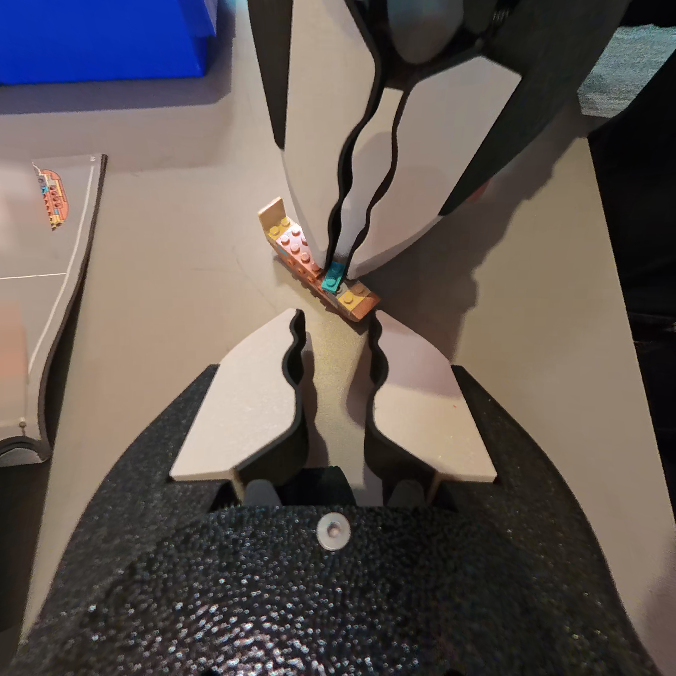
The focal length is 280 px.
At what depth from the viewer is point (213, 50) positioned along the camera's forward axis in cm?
23.0

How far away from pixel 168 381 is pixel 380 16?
0.555ft

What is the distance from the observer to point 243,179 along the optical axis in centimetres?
19.1

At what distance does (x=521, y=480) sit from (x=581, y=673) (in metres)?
0.029

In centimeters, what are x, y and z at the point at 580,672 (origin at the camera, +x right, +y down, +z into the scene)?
(3.1, 4.2, 3.6)

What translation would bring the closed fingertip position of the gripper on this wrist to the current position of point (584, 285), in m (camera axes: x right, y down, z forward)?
(0.148, -0.020, 0.027)

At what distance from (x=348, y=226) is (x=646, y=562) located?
0.224 m

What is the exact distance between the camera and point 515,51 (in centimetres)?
7.1

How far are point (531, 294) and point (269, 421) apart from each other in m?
0.169

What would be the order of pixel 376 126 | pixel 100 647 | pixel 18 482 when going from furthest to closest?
pixel 376 126, pixel 18 482, pixel 100 647

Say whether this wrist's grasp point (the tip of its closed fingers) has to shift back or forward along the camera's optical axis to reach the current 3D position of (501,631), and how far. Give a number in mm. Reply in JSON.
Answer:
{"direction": "back", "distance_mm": 103}

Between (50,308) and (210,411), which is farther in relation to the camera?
(50,308)

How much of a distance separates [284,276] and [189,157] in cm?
11.6

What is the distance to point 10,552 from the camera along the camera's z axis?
12.5cm

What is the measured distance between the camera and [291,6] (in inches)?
3.04

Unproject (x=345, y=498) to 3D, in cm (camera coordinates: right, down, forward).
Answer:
(0.3, 6.2, 11.1)

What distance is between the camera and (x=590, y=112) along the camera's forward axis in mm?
1318

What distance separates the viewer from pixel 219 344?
0.512 feet

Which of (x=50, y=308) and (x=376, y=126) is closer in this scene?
(x=50, y=308)

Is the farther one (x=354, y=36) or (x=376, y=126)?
(x=376, y=126)

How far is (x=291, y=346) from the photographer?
0.100 metres

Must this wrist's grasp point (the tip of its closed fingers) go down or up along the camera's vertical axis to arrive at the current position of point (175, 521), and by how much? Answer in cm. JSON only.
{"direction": "down", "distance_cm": 4.6}

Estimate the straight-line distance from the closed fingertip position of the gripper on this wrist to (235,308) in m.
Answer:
0.062

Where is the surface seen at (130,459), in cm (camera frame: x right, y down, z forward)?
(-4.6, 2.7, 6.3)

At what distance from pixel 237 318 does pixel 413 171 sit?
115 mm

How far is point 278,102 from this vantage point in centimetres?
9.4

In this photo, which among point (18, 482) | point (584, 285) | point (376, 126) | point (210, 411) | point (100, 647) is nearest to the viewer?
point (100, 647)
